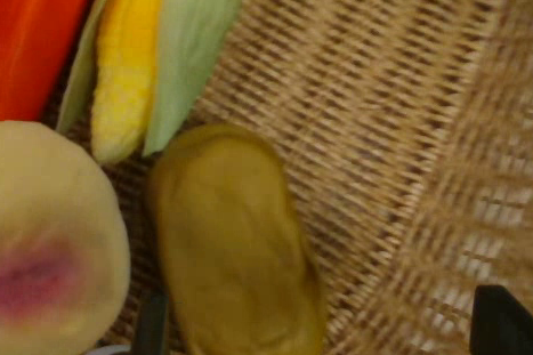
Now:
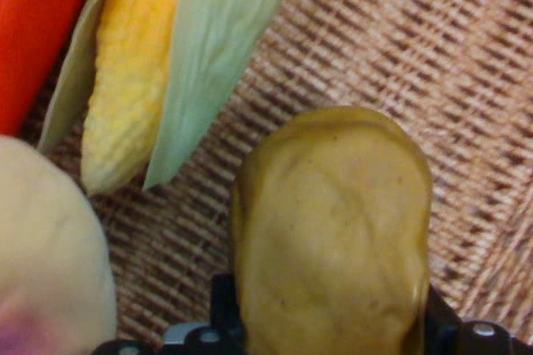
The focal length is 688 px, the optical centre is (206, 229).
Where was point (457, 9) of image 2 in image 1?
[378, 10]
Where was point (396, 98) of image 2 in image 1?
[335, 81]
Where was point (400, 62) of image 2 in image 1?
[335, 53]
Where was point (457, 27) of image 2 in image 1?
[379, 24]
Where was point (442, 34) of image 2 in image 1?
[367, 30]
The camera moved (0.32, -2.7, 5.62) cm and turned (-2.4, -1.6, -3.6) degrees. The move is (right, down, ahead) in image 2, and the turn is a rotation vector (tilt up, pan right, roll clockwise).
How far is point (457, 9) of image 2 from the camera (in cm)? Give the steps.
Match in image 1: (378, 10)
Lens distortion: small
With the camera's turn undone = (378, 10) rotated by (2.4, 1.6, 3.6) degrees = (416, -12)
Shift in x = 416 - 457 = -41 px
Pixels from centre = 416 - 206 = 210 px
Depth = (focal length × move right - pixels from centre × move ahead) / shift = (688 × 0.32 - 210 × 5.62) / (-41) = (220.16 - 1180.2) / (-41) = -960.04 / (-41) = 23.4 cm
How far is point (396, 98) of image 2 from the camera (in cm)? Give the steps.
Match in image 1: (335, 81)
Lens distortion: small
With the camera's turn undone = (335, 81) rotated by (2.4, 1.6, 3.6) degrees = (366, 59)
Shift in y = 59 - 98 = -39 px
Pixels from centre = 59 - 229 = -170 px
Depth = (focal length × move down - pixels from centre × move ahead) / shift = (688 × (-2.7) - (-170) × 5.62) / (-39) = (-1857.6 - (-955.4)) / (-39) = -902.2 / (-39) = 23.1 cm
